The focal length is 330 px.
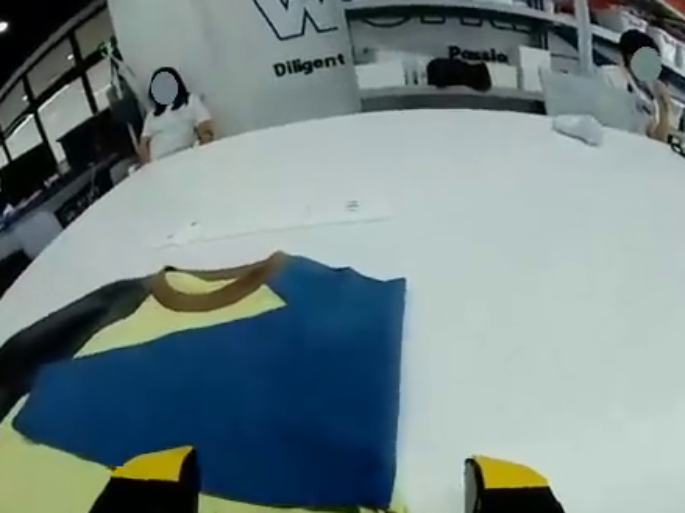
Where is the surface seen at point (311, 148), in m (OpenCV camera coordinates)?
(-0.055, -0.202, 0.591)

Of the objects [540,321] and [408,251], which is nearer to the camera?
[540,321]

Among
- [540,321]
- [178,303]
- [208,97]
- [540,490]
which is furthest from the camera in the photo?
[208,97]

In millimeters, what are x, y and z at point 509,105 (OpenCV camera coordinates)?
(1193, -1125, 1976)

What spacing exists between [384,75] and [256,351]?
1850 millimetres

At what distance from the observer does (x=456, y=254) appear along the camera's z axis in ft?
0.86

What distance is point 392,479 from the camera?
0.386 feet

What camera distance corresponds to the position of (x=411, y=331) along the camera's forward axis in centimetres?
20.3

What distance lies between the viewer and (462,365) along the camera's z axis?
0.572 feet

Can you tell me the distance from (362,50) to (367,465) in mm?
2209

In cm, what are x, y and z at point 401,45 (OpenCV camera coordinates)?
(44.8, -154.4, 201.4)

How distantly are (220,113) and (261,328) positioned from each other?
255.4 cm

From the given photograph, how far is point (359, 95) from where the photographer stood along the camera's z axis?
171.3cm

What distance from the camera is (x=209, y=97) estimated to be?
2159 millimetres

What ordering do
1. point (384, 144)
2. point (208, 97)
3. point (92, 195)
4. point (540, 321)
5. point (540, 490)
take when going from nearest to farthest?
point (540, 490), point (540, 321), point (384, 144), point (92, 195), point (208, 97)

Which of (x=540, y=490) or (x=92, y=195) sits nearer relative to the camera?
(x=540, y=490)

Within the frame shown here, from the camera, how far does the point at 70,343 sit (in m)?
0.23

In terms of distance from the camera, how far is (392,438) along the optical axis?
134mm

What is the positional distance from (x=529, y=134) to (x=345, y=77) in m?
1.95

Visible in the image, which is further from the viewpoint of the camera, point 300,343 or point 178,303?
point 178,303

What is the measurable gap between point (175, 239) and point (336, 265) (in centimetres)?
22.7

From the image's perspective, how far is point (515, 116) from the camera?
72.3cm

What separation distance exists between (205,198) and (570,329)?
48.3 centimetres
